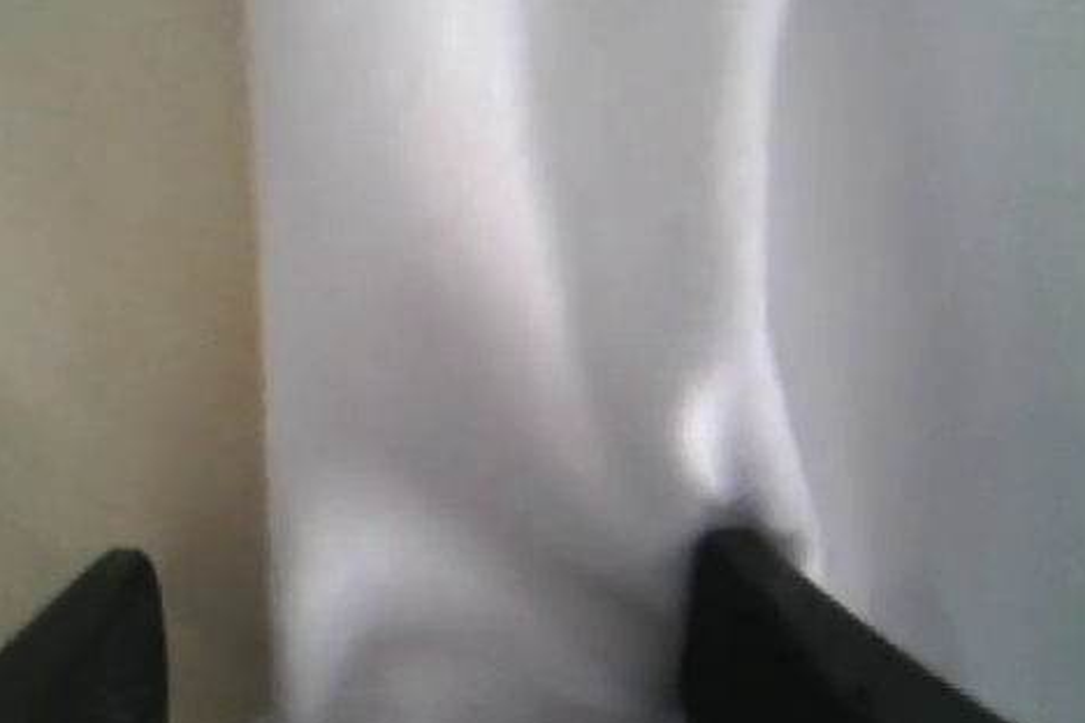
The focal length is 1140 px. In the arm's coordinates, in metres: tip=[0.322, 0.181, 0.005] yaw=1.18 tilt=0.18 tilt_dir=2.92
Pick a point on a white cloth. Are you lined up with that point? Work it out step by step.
White cloth: at (710, 151)
Spot straight below the gripper: (452, 639)
Gap right in the image ≈ 0.024 m
Gap up in the image ≈ 0.051 m
Image right, in the arm's axes = (cos(yaw), sin(yaw)) = (cos(1.18), sin(1.18)) = (0.381, 0.925)
Image up, in the arm's axes = (-sin(yaw), cos(yaw)) = (-0.925, 0.381)
Move = gap right × image right + gap up × image up = 0.024 × (0.381, 0.925) + 0.051 × (-0.925, 0.381) = (-0.038, 0.042) m
Target = tip + move = (0.322, 0.181) + (-0.038, 0.042) = (0.284, 0.223) m
Distance to move = √((-0.038)² + 0.042²) = 0.057 m
Lined up (within 0.02 m)? 0.057 ≥ 0.02, so no
